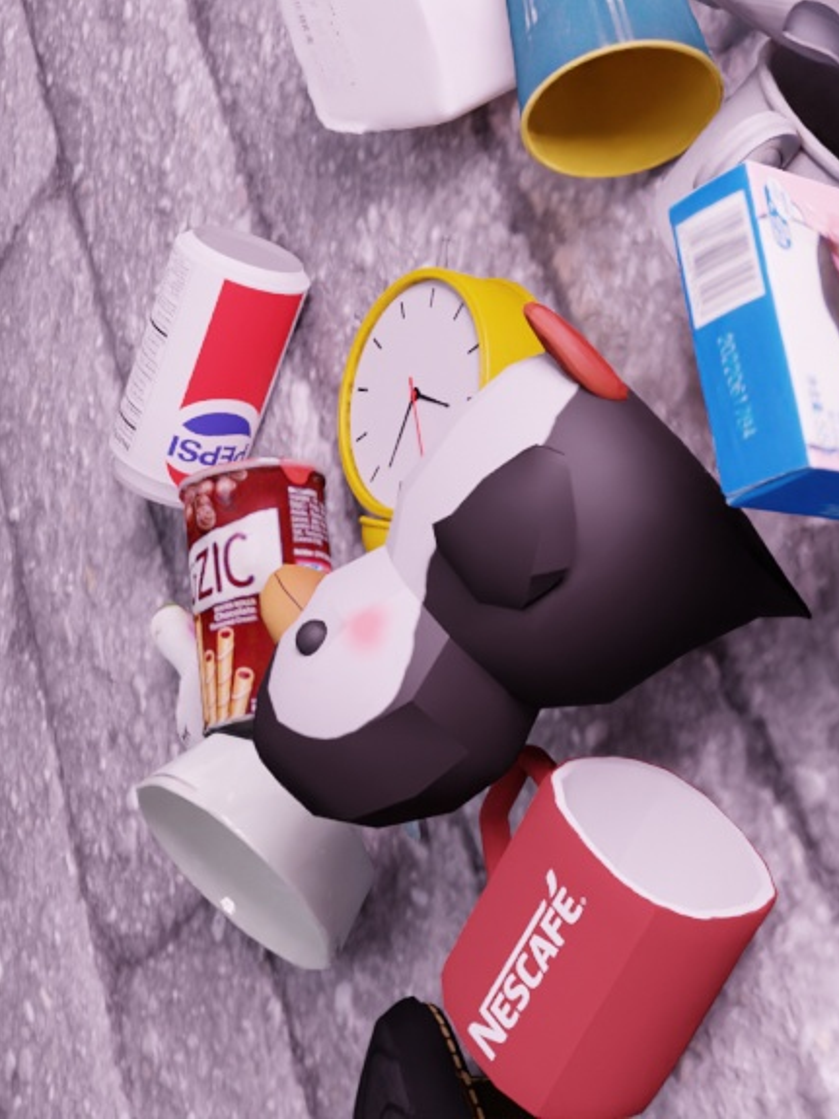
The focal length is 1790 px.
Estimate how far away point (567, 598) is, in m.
0.554
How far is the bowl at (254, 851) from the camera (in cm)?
80.3
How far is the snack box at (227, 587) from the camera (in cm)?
84.1
